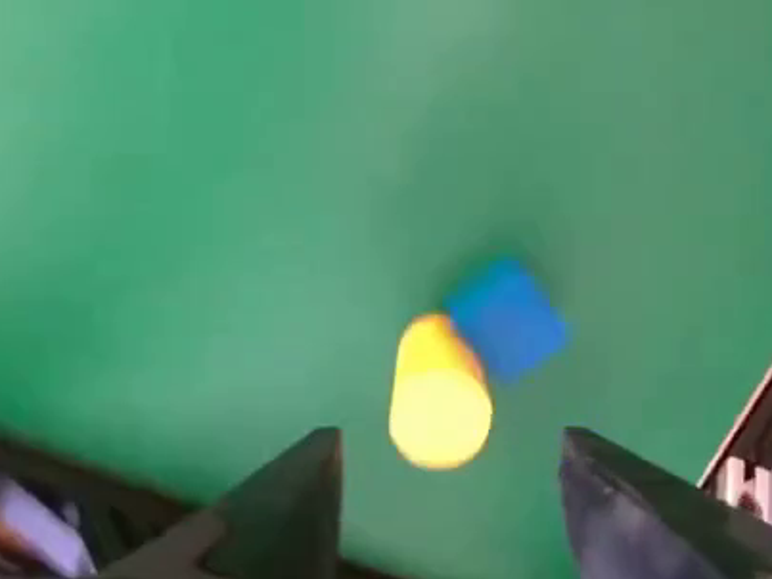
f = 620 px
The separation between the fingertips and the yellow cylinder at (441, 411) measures 7.3 cm.
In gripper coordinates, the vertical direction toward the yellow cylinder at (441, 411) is down.
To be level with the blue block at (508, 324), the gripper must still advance 10.1 cm.
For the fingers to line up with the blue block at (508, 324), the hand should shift 2.5 cm to the right.
